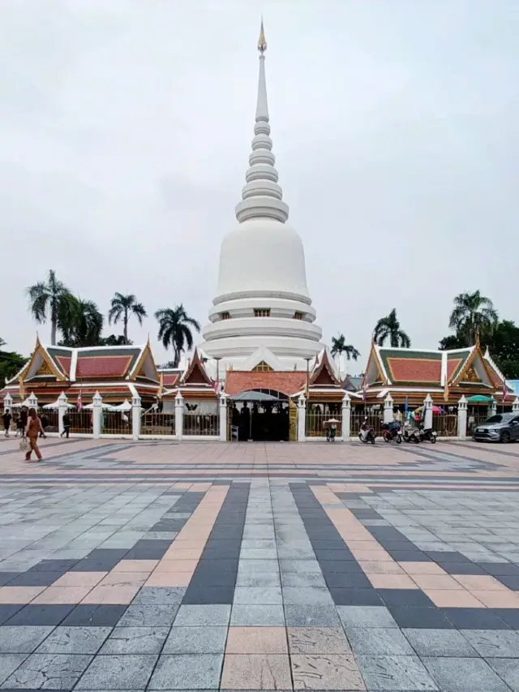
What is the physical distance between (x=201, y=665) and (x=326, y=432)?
744 inches

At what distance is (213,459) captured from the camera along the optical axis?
14.0 m

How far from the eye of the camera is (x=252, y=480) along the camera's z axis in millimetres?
10180

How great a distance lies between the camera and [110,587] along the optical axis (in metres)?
4.24

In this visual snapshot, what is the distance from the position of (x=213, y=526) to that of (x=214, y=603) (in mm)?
2481

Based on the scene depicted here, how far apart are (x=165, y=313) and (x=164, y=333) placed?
2055 millimetres

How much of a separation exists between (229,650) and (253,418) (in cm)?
2026

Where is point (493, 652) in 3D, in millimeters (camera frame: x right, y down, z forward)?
(1549, 2030, 3195)

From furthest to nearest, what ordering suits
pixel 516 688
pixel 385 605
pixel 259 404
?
pixel 259 404, pixel 385 605, pixel 516 688

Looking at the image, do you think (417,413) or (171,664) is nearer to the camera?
(171,664)

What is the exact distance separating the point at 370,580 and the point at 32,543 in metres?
3.80

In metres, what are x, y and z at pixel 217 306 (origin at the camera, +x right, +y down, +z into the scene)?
(-2.94, -2.80, 34.00)

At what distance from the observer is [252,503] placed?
7812mm

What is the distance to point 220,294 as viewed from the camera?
34.7m

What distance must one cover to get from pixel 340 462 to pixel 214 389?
10.5 metres

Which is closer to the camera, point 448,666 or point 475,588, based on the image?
point 448,666

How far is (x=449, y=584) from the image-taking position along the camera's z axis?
4.38 meters

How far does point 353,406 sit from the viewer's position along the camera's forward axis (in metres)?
23.2

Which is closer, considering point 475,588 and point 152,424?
point 475,588

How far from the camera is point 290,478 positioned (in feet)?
34.7

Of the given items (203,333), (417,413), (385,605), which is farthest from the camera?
(203,333)

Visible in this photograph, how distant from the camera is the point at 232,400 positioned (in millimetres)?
21391

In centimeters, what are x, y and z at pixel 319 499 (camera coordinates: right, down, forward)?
(103, 262, 823)
